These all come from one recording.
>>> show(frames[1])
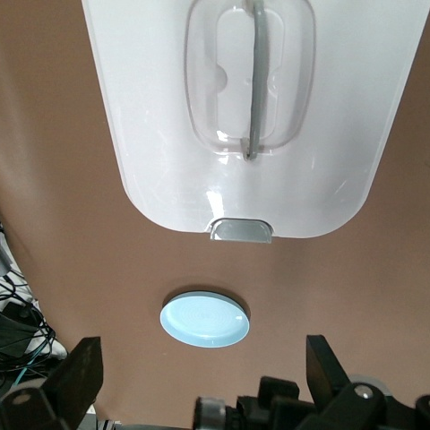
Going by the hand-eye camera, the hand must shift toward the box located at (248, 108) up.
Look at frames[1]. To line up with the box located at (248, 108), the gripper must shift right.
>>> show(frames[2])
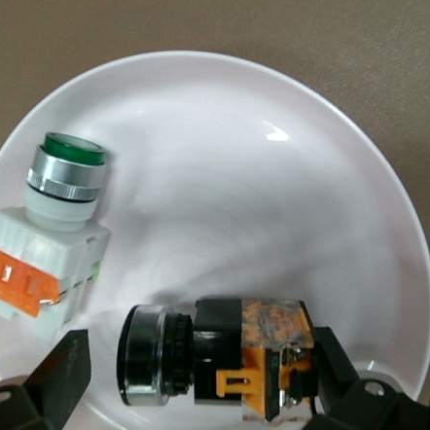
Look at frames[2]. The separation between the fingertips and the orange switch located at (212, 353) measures 38 mm.
